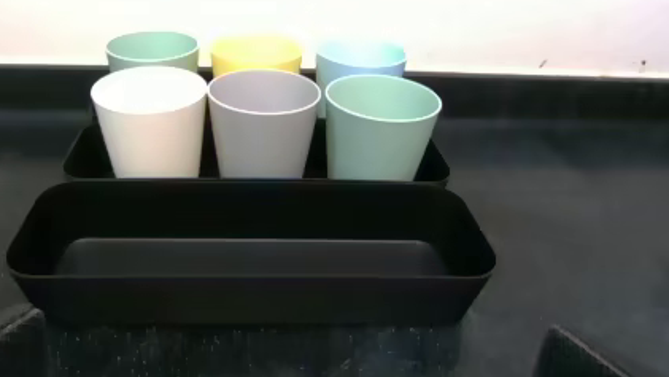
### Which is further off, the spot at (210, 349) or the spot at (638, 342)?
The spot at (638, 342)

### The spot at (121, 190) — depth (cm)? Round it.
31 cm

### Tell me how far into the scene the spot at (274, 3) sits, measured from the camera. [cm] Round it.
49 cm

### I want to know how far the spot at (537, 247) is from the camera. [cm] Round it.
40 cm

